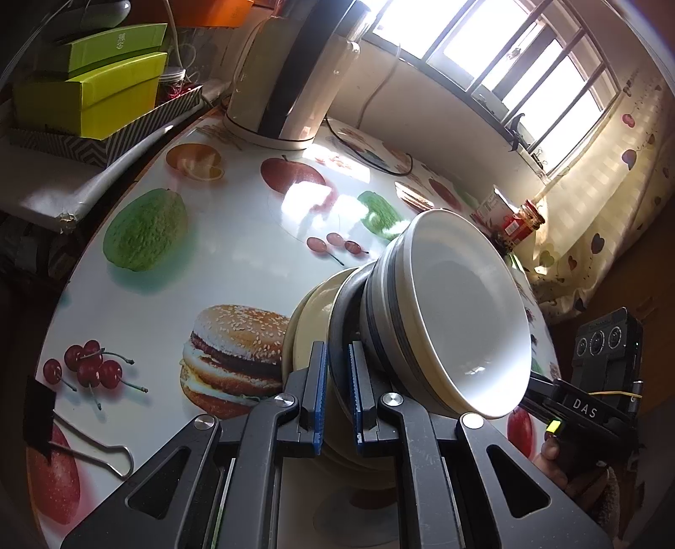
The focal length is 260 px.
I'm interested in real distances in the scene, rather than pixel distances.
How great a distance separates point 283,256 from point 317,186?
125mm

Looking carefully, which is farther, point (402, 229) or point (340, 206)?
point (402, 229)

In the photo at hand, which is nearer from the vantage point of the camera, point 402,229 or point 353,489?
point 353,489

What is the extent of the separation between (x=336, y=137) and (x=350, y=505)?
50.8 cm

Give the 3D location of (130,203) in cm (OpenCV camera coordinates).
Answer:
(-18.3, -7.1, 16.9)

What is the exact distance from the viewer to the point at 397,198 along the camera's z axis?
0.380 m

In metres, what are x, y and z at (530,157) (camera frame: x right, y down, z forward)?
(0.586, -0.379, 0.545)

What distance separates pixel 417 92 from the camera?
45.5 centimetres

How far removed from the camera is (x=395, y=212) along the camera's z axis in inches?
13.73

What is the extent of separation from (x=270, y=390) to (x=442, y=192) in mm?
533

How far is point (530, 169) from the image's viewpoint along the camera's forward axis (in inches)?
22.54

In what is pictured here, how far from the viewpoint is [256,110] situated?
26.0cm

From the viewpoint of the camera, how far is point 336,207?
0.958ft

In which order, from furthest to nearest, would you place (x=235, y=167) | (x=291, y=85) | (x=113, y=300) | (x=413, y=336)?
(x=235, y=167)
(x=291, y=85)
(x=113, y=300)
(x=413, y=336)

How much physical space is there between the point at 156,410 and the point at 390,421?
0.442ft

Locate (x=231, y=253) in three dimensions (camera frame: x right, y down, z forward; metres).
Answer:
(-0.084, -0.024, 0.196)

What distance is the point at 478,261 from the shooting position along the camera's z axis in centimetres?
14.7

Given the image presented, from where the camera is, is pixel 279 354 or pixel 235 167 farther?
pixel 235 167

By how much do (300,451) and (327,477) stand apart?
107 millimetres

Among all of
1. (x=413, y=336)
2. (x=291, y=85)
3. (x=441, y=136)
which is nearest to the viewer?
(x=413, y=336)

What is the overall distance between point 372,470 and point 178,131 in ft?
1.487

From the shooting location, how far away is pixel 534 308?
1.462 feet

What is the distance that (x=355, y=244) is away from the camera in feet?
0.887
